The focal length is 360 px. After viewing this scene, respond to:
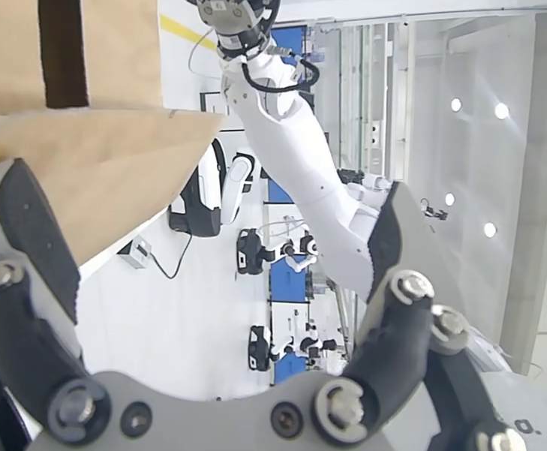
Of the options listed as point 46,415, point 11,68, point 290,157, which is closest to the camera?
point 46,415

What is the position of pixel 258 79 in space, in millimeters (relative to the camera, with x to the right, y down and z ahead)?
(-17, -186, 443)

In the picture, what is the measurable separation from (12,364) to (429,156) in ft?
28.505

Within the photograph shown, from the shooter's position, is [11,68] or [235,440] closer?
[235,440]

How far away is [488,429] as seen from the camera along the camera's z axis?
81mm

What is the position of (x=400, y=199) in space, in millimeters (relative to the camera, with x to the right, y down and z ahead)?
(38, -8, 117)

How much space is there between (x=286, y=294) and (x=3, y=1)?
7.600m

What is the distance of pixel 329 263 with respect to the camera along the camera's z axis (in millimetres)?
566

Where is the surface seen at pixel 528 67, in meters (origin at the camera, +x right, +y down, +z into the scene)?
(4.071, -2.507, 5.860)

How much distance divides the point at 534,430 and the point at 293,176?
382 millimetres

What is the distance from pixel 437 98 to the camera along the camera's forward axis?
7.560 metres

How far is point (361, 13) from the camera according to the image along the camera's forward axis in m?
6.224

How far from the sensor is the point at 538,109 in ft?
19.416

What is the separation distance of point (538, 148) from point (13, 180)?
7.374m

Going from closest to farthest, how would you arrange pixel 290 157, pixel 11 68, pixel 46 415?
pixel 46 415 < pixel 11 68 < pixel 290 157

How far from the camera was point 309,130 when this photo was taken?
50.4 cm

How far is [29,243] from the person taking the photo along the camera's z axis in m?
0.083

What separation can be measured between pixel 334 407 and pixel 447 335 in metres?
0.035

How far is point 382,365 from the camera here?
7.9 centimetres

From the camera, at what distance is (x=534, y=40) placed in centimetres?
578.4

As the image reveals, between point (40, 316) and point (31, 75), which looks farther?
point (31, 75)

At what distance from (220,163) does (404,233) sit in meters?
2.483

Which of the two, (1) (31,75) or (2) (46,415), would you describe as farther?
(1) (31,75)
